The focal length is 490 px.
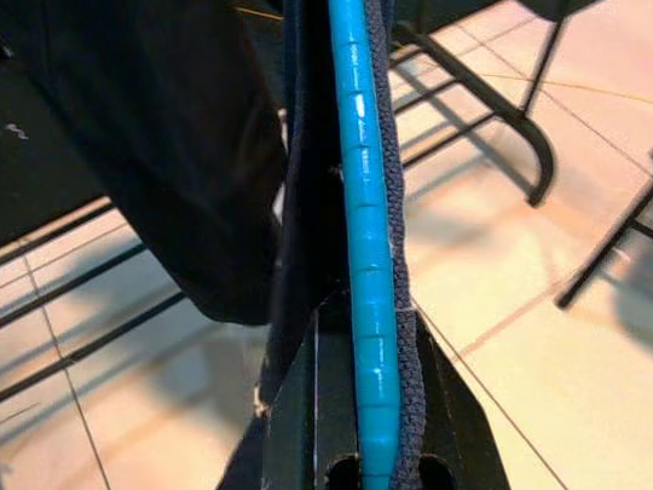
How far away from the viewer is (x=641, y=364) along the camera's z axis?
0.70 metres

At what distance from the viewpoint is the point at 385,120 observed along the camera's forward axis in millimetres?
77

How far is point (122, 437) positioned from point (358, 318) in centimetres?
77.2

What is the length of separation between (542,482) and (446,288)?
0.30 metres

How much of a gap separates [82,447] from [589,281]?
2.655 feet

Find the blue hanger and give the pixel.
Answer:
[359, 259]

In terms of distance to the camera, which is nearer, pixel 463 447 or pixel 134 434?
pixel 463 447

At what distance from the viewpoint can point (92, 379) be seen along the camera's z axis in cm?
76.0

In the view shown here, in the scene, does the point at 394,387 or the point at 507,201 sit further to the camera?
the point at 507,201

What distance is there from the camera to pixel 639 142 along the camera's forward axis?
906 mm

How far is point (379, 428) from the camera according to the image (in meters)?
0.06

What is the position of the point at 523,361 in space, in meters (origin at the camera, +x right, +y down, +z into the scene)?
(0.291, 0.171, 0.726)

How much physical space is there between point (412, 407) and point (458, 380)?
0.039ft

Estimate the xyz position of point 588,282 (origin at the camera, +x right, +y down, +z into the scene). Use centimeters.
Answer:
(41.0, 5.8, 76.7)

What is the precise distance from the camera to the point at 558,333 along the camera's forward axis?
73.7 centimetres

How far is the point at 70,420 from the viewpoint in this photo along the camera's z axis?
28.79 inches

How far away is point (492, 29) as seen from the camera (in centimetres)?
111.3

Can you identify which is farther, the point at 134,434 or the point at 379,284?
the point at 134,434
